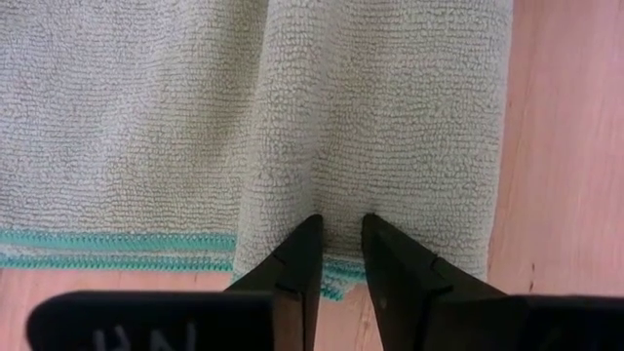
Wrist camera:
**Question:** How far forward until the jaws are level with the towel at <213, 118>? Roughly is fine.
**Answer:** The axial distance from the jaws to the towel at <213, 118> is 0.02m.

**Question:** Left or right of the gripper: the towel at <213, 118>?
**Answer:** The towel at <213, 118> lies to the gripper's left.

